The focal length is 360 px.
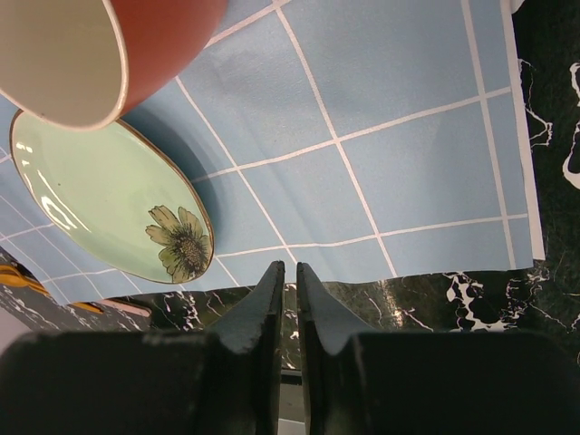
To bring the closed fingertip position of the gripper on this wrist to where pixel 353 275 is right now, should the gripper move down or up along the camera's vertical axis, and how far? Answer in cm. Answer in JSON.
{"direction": "down", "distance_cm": 2.7}

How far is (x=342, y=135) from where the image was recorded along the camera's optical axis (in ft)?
0.724

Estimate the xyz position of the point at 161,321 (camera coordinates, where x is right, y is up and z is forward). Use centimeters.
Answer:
(-18.5, -14.0, 49.6)

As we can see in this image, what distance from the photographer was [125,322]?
54.3 cm

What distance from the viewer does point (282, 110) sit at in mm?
222

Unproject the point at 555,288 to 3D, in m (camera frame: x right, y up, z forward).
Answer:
(0.184, -0.047, 0.245)

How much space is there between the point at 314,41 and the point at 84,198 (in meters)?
0.273

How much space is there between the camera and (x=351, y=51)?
187mm

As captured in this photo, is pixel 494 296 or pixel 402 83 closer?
pixel 402 83

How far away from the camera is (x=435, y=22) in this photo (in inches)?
6.58

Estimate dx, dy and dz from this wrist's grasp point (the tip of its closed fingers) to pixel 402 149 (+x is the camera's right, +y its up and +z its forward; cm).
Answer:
(6.8, 6.3, 6.5)

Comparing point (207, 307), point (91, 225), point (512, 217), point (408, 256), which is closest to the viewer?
point (512, 217)

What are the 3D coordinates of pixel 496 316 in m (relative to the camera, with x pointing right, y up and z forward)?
(0.163, -0.076, 0.282)

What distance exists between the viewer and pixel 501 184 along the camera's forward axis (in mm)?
208

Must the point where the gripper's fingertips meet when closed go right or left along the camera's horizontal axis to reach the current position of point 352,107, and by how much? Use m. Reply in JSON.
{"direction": "right", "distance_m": 0.036}

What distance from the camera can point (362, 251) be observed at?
28.1 centimetres

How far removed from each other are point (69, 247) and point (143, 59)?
40.0 cm

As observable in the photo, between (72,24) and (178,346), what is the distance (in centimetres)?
18.2

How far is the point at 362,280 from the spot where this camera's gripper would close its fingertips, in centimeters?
16.7

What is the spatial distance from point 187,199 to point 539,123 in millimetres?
239

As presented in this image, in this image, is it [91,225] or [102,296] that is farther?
[102,296]

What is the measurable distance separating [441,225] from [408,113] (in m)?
0.084

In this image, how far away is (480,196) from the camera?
21.8cm

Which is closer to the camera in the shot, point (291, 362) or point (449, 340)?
point (449, 340)

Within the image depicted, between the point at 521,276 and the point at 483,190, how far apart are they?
0.266 feet

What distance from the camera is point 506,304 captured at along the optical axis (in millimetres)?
270

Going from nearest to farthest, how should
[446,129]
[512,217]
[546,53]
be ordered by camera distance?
[546,53] → [446,129] → [512,217]
